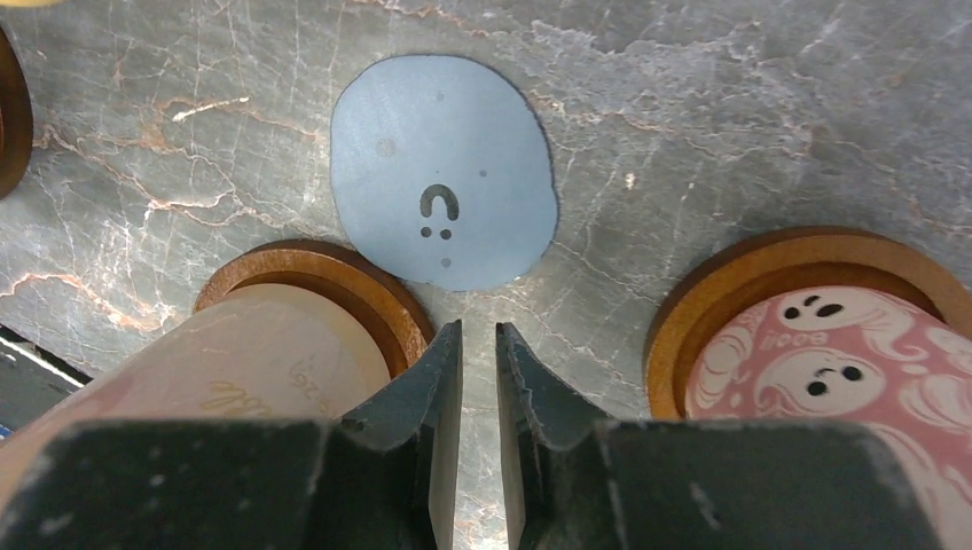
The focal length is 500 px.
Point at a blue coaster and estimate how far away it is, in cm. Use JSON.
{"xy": [440, 154], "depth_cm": 17.6}
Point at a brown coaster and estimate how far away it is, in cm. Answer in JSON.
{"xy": [794, 258], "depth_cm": 16.1}
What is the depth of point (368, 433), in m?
0.069
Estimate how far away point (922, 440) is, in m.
0.097
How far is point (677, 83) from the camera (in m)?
0.157
